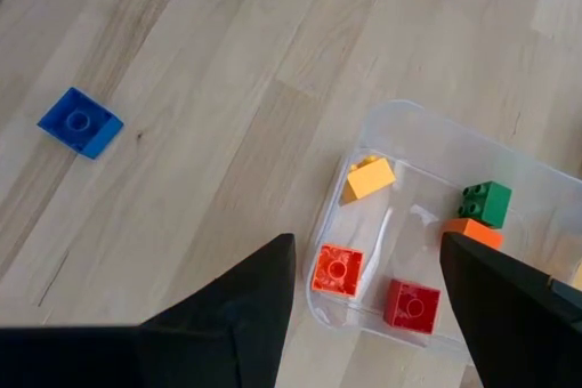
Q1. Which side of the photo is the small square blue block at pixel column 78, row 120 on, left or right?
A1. Left.

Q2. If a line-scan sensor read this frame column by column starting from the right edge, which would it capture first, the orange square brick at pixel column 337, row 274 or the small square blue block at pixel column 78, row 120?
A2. The orange square brick.

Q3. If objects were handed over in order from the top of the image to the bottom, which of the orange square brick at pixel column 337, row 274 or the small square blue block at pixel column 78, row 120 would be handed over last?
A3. The orange square brick.

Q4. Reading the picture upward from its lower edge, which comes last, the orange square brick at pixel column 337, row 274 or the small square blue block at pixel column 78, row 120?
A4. The small square blue block.

